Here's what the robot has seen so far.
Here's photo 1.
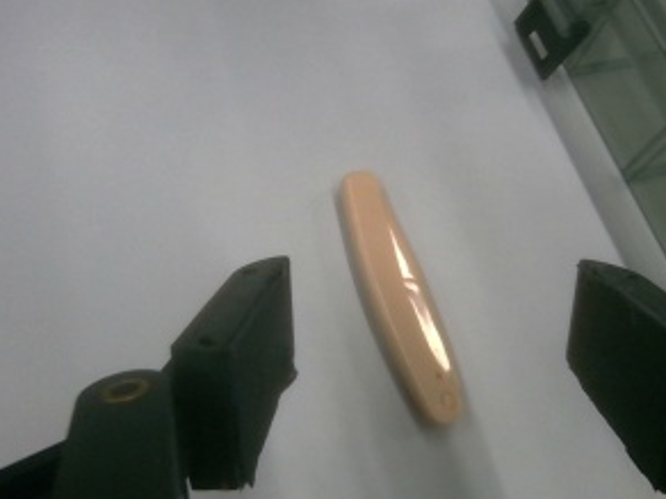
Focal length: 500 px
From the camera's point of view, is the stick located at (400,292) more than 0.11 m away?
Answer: Yes.
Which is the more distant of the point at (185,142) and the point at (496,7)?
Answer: The point at (496,7) is farther.
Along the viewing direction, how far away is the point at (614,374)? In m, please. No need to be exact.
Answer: Depth: 0.08 m.
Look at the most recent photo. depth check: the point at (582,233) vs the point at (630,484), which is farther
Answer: It's the point at (582,233).
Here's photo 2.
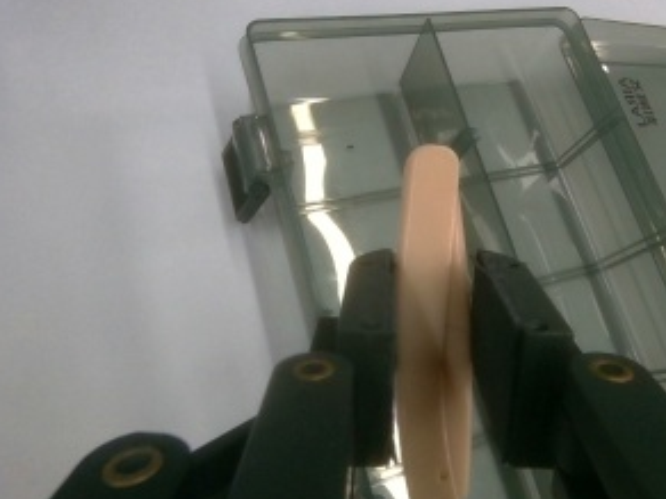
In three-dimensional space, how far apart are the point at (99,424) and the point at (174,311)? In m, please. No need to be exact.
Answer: Looks like 0.04 m.
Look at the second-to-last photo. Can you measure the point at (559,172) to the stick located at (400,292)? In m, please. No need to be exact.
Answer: That's roughly 0.08 m.
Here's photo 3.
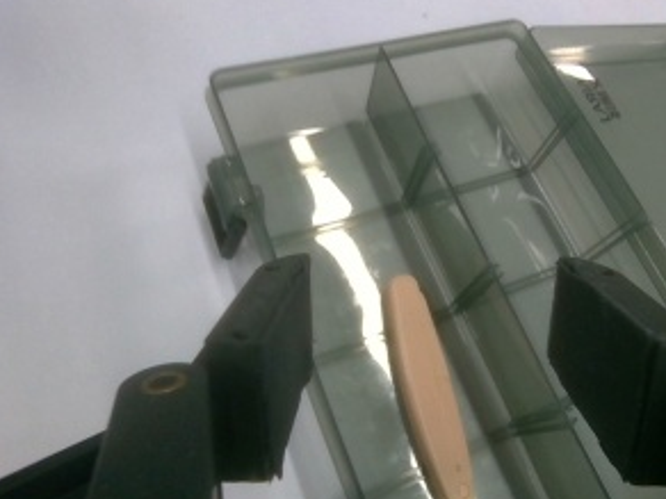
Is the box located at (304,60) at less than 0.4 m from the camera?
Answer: Yes.
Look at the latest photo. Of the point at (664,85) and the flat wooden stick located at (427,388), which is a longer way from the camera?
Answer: The point at (664,85) is further.
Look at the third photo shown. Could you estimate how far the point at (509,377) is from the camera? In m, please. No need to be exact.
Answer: The point at (509,377) sits about 0.16 m away.
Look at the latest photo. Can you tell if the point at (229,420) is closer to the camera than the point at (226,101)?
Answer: Yes.
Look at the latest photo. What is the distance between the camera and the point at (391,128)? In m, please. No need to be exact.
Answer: The camera is 0.20 m from the point at (391,128).
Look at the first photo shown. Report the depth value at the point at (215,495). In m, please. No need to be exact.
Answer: Looks like 0.13 m.
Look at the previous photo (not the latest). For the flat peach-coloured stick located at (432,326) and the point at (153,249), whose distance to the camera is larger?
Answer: The farther one is the point at (153,249).
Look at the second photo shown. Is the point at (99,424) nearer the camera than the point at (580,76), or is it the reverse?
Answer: The point at (99,424).
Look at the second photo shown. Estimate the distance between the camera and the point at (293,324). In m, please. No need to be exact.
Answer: I'd estimate 0.17 m.
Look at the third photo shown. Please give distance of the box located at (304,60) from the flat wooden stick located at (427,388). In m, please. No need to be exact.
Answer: approx 0.12 m
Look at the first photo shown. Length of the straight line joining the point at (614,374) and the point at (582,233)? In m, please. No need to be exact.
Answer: Somewhere around 0.09 m.
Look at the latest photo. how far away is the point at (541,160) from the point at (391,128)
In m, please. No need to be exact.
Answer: It's about 0.07 m.
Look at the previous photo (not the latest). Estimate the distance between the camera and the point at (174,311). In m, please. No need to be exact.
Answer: Roughly 0.17 m from the viewpoint.
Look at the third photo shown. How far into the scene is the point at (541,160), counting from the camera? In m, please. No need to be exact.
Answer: 0.21 m or so.
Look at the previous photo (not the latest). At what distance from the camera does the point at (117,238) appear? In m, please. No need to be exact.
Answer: It's about 0.17 m away.
